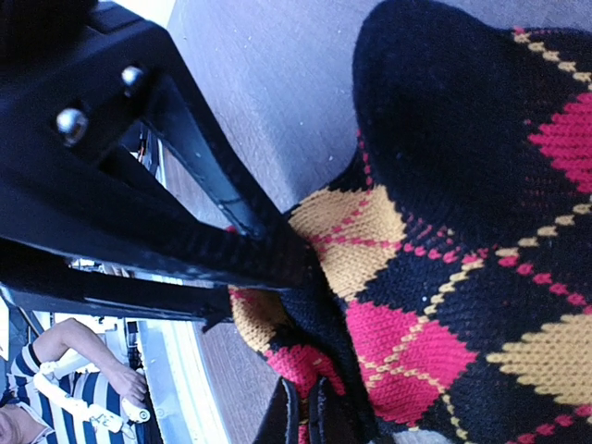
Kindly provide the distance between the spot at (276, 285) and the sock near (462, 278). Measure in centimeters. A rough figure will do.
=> 4 centimeters
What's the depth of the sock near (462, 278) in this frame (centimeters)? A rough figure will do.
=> 5 centimeters
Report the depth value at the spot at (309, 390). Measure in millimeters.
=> 77 millimeters
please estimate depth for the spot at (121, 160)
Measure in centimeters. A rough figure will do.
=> 10 centimeters
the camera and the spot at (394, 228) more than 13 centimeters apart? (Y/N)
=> N
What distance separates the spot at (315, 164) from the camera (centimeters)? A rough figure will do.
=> 10 centimeters
